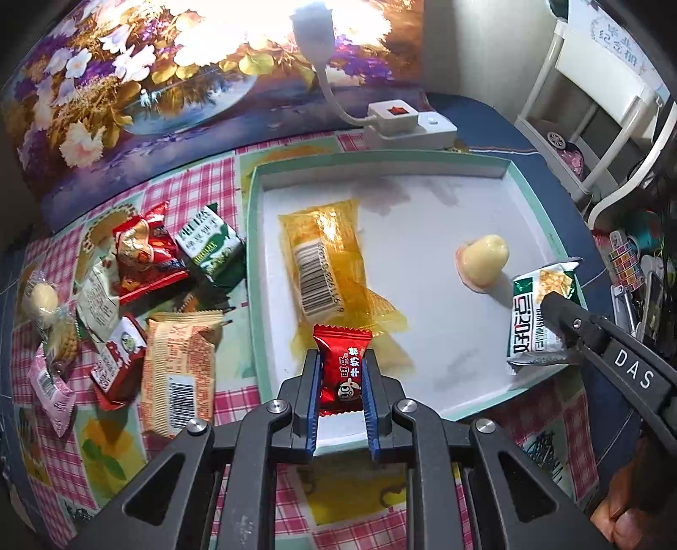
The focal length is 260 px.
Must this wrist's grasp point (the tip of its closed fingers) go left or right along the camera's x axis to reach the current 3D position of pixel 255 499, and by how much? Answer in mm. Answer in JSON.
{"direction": "left", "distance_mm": 19}

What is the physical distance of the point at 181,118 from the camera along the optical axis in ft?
0.678

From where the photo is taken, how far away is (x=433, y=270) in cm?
20.5

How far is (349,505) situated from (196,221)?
0.255 metres

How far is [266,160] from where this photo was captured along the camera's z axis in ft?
0.837

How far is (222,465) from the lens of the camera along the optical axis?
0.064m

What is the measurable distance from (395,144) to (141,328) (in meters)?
0.302

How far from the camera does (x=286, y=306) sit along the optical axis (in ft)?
0.627

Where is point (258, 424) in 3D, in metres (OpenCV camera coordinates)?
(-0.024, 0.041, 0.069)

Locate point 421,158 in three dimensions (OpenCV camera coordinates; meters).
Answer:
(0.085, -0.134, 0.231)

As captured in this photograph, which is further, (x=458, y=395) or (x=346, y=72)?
(x=346, y=72)

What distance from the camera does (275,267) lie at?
0.202 meters

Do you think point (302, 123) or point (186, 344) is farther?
point (302, 123)

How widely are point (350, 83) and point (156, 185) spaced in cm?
26.1

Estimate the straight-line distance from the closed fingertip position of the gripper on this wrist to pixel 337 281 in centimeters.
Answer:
4.3

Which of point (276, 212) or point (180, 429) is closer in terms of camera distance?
point (180, 429)

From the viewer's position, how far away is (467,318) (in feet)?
0.627

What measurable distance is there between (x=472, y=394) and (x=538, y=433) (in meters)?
0.093

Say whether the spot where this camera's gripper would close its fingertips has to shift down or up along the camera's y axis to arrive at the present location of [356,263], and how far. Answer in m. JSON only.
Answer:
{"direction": "up", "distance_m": 0.051}

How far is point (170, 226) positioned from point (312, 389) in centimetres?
23.1

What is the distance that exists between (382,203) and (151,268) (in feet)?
0.703

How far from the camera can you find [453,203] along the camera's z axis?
0.771ft

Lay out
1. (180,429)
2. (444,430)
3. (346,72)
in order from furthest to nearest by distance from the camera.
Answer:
(346,72) > (180,429) > (444,430)

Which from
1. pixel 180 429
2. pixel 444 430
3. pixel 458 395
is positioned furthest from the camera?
pixel 458 395

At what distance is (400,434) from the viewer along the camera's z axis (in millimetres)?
72

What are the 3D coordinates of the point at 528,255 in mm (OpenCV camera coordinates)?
(200, -36, 217)

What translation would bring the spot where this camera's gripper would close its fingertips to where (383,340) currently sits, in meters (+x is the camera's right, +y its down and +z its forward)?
(0.033, 0.001, 0.053)
